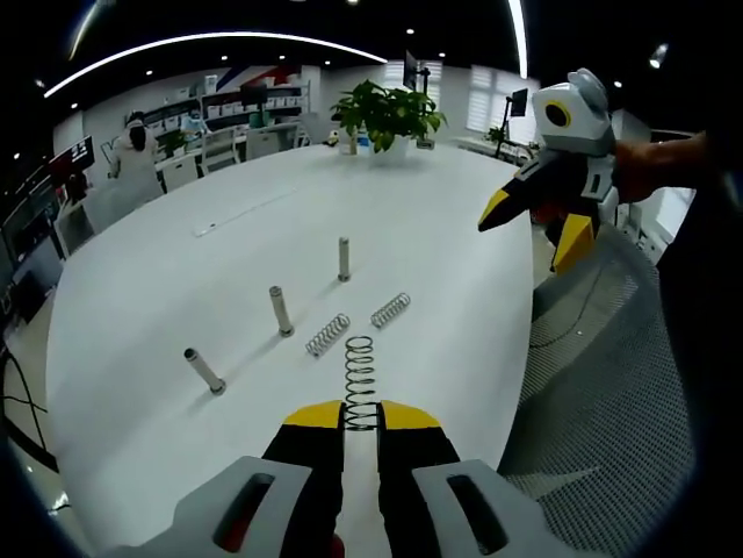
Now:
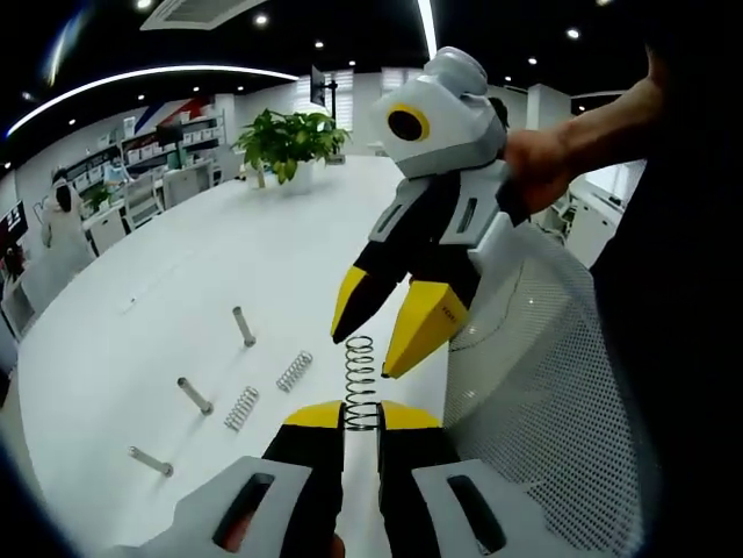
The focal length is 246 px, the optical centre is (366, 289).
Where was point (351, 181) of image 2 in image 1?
[444, 165]
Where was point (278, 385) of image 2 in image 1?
[371, 319]
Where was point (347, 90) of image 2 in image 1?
[435, 80]
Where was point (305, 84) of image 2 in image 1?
[395, 68]
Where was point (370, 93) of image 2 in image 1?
[458, 87]
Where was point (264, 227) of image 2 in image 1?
[358, 187]
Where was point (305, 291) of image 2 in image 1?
[402, 246]
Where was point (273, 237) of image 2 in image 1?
[368, 197]
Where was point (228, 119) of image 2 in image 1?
[313, 90]
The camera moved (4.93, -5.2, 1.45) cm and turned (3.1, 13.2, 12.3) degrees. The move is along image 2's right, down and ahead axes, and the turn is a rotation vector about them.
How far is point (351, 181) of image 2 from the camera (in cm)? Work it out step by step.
Same point in image 1: (444, 165)
Lens distortion: too large to triangulate
Depth by eye ≈ 97.3 cm
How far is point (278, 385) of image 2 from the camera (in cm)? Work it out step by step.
Same point in image 1: (371, 319)
Lens distortion: too large to triangulate
Depth by eye ≈ 23.6 cm
